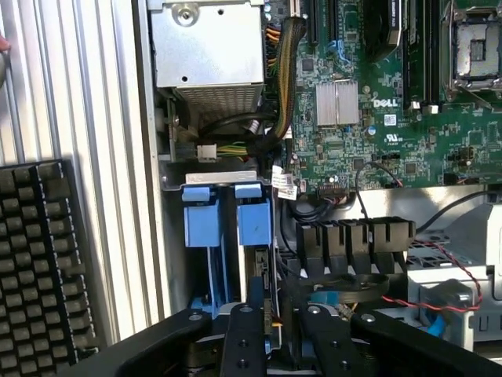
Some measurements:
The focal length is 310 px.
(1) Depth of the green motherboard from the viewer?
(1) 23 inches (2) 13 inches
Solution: (2) 13 inches
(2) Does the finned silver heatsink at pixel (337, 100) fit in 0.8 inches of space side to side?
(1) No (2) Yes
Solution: (1) No
